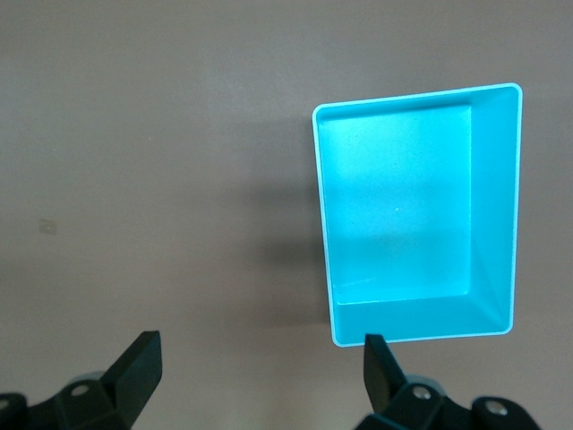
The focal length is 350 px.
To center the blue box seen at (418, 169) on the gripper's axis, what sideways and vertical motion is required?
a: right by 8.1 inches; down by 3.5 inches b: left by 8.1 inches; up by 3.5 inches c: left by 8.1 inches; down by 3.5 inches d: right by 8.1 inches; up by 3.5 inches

d

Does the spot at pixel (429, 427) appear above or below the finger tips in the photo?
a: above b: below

b

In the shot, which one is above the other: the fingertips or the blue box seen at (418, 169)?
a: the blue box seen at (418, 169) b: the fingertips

a

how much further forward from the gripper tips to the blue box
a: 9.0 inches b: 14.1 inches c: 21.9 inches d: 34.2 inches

b

